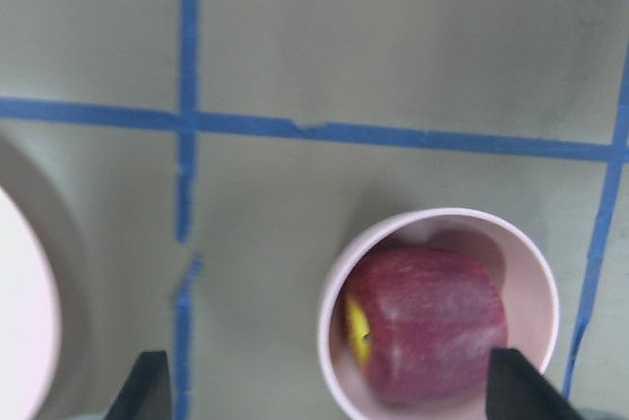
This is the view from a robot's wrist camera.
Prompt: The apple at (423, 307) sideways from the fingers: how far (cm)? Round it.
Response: right 5

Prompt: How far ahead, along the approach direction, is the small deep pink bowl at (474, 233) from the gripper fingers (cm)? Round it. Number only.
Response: 12

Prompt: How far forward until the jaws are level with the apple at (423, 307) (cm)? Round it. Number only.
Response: 8

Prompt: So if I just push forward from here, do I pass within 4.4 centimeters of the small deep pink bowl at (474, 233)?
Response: No.

